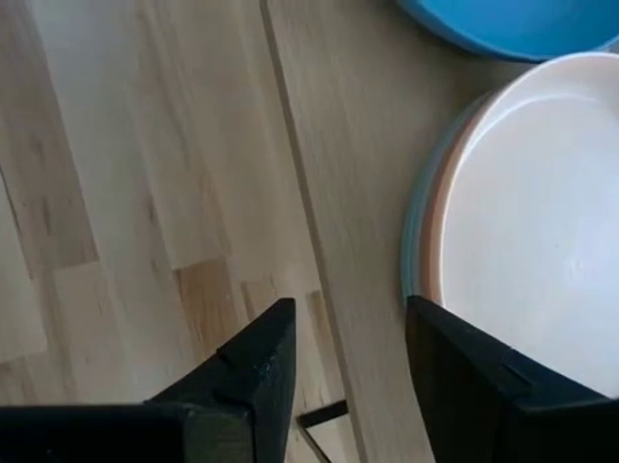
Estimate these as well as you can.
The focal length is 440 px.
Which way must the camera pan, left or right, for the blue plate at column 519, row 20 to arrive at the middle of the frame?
Right.
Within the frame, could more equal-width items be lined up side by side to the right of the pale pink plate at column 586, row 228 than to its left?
No.
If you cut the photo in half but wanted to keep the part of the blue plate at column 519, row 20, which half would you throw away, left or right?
Left.
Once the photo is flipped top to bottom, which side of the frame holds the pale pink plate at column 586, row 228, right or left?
Right.
